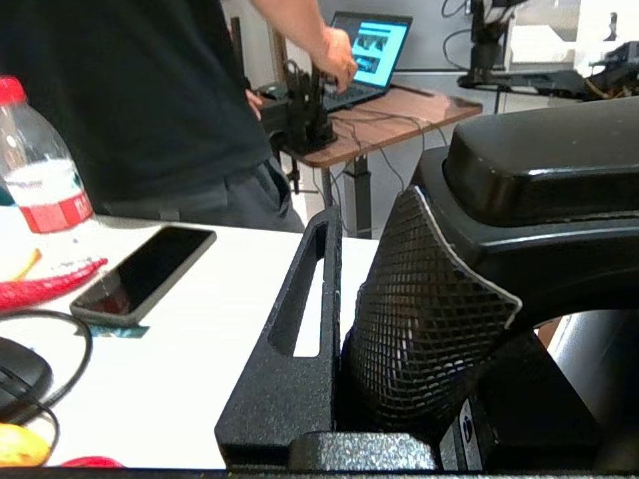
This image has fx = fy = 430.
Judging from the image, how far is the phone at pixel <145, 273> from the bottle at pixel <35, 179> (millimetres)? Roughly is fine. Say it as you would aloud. one hundred thirty-seven millimetres
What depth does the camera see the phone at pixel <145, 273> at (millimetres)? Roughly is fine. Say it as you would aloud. four hundred seventy-three millimetres
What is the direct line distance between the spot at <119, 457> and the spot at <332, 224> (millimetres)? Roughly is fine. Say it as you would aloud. two hundred eighty-three millimetres
